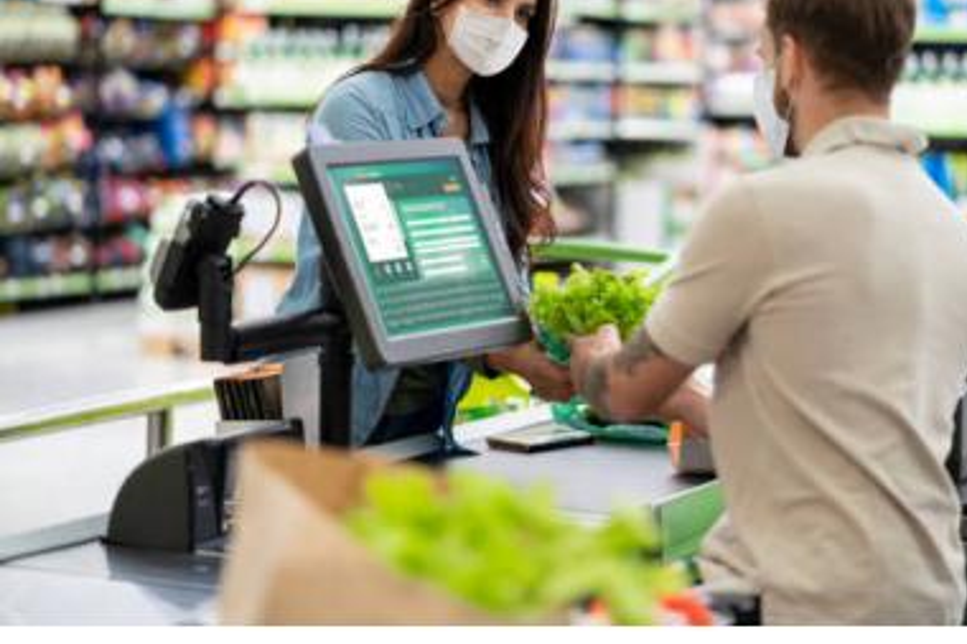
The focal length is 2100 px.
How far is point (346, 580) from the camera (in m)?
1.382
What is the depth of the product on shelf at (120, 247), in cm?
1411.3
